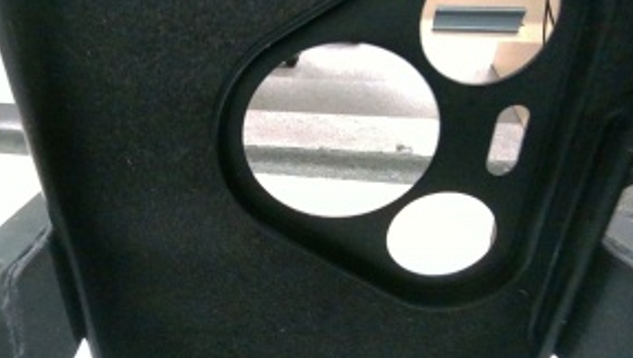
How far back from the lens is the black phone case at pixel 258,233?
about 0.069 m
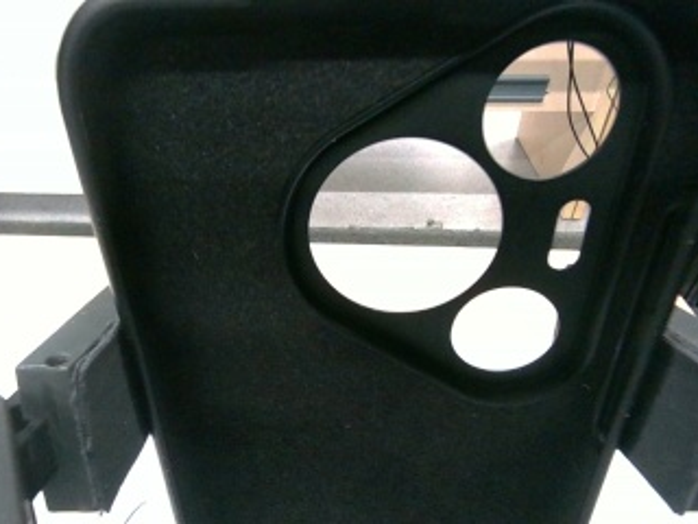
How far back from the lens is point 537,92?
about 1.200 m
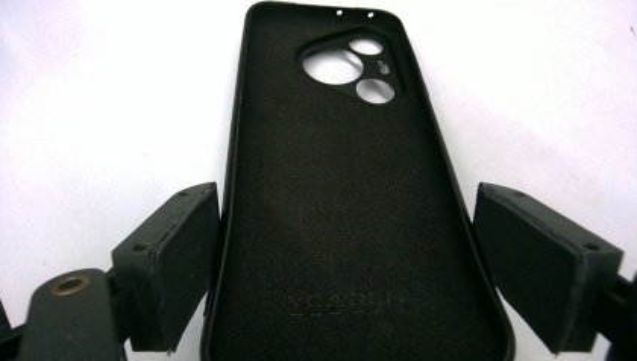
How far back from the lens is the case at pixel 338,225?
about 0.100 m
